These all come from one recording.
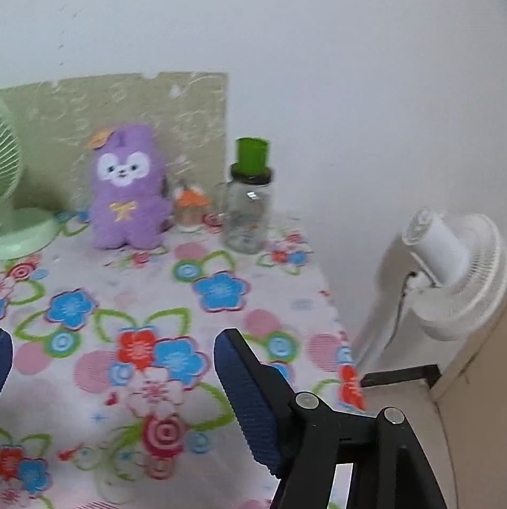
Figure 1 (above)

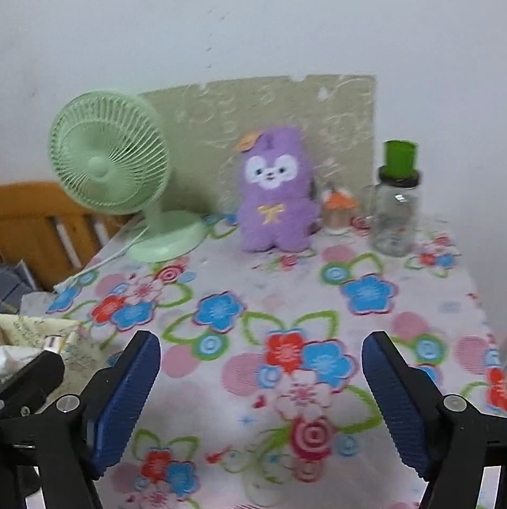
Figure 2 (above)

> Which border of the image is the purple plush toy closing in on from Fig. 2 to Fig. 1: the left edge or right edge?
left edge
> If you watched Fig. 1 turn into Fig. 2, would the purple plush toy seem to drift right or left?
right
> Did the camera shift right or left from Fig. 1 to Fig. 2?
left
